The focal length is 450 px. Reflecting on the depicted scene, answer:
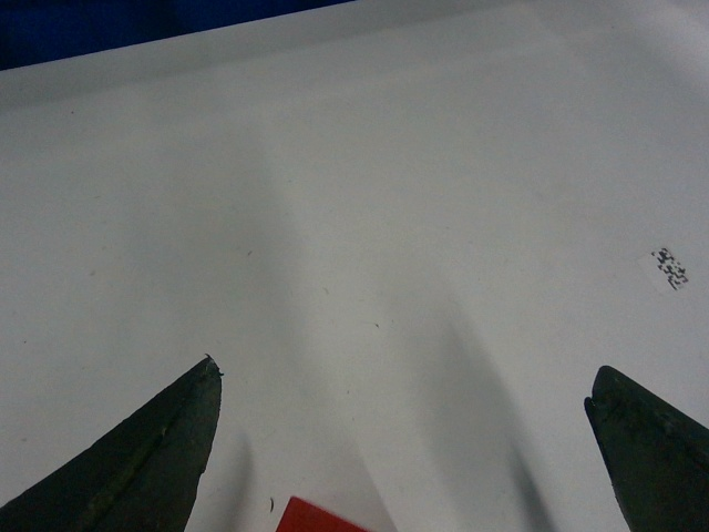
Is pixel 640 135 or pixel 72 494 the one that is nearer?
pixel 72 494

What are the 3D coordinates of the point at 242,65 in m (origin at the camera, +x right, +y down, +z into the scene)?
(-0.068, -0.114, 0.241)

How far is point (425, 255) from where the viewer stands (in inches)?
7.12

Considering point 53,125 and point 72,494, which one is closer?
point 72,494

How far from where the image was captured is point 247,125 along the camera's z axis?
0.216m

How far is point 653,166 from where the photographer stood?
0.704 feet

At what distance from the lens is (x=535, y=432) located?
0.487ft

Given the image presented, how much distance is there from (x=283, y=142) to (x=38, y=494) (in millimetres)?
176

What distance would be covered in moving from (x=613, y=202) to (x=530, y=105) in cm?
7.4

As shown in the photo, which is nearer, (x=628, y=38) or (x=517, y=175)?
(x=517, y=175)

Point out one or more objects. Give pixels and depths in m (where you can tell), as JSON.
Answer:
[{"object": "magnetic block", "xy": [322, 517]}, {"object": "white tabletop", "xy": [366, 200], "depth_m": 0.195}]

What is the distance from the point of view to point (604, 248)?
18.5cm

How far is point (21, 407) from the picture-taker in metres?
0.150

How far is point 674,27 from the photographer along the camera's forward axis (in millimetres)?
274

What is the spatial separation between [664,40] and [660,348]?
0.212 meters

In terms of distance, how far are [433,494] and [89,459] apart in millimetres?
99

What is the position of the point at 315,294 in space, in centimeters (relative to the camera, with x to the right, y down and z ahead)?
(-1.9, 0.8, 16.9)

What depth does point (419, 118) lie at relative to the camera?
0.225 metres
